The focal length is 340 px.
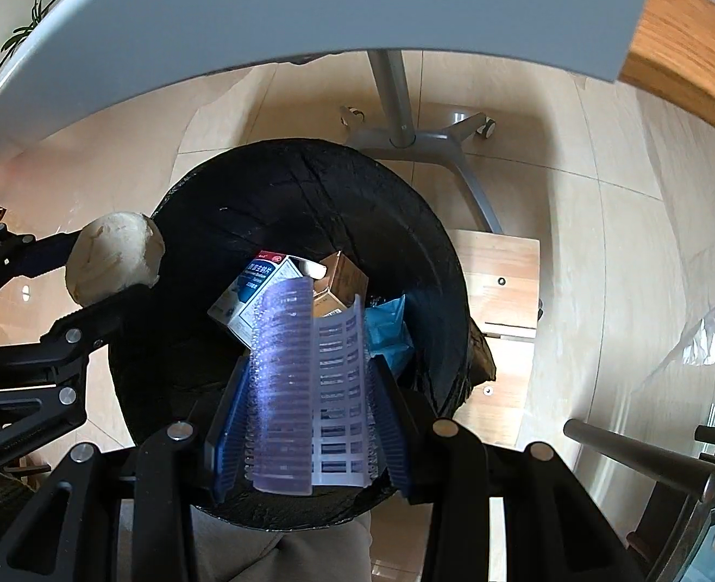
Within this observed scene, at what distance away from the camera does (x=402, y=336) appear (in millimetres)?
298

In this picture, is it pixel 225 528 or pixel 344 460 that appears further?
pixel 225 528

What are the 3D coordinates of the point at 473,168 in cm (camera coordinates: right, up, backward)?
(33.3, 33.7, -85.7)

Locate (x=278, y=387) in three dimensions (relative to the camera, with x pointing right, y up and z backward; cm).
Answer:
(-2.3, -2.9, -9.7)

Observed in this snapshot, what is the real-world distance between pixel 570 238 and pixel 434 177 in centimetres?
41.7

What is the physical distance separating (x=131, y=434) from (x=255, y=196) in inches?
7.59

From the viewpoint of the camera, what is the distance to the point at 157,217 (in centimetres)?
20.0

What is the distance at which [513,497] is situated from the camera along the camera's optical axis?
0.215 feet

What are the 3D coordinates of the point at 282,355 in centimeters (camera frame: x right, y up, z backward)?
(-2.3, -2.0, -10.1)

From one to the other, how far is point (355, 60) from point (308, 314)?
1252 millimetres

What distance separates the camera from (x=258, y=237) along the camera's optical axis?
276 millimetres

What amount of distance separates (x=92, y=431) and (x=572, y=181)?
189.5 centimetres

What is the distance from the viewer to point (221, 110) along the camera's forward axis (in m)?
1.124

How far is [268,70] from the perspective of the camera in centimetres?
111.7

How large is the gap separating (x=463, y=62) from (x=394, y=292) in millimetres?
1062

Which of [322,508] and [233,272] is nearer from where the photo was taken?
[322,508]

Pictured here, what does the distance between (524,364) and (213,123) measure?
1.307 meters

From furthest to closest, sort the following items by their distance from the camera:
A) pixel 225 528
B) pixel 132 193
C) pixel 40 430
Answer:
pixel 132 193 > pixel 225 528 > pixel 40 430

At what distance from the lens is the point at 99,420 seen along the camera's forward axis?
3.092ft

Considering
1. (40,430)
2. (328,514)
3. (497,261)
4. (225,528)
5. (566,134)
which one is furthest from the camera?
(566,134)

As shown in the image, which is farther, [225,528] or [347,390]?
[225,528]

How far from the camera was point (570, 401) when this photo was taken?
0.716 meters

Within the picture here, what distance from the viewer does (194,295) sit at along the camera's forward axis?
259mm
